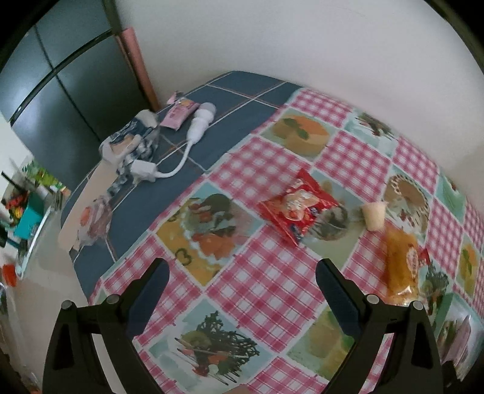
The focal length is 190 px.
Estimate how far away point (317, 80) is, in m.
0.375
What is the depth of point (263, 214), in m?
0.257
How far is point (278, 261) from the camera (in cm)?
22.4
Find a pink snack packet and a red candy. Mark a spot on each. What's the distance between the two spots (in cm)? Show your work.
Pink snack packet: at (184, 107), depth: about 37.2 cm
Red candy: at (293, 211), depth: about 21.7 cm
Difference across the image: about 30.7 cm
Depth difference = 37.2 - 21.7 = 15.5 cm
Straight-line distance = sqrt(difference across the image^2 + depth difference^2) = sqrt(30.7^2 + 15.5^2) = 34.4 cm
